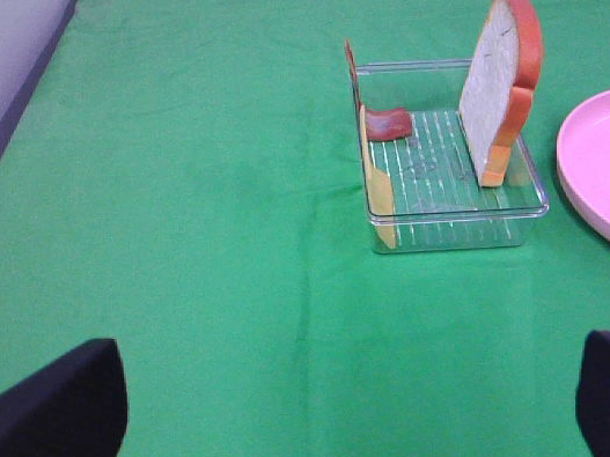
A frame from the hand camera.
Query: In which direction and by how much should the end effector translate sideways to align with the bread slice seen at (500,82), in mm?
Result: Right 119 millimetres
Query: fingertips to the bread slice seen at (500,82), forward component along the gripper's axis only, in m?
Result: Approx. 0.344 metres
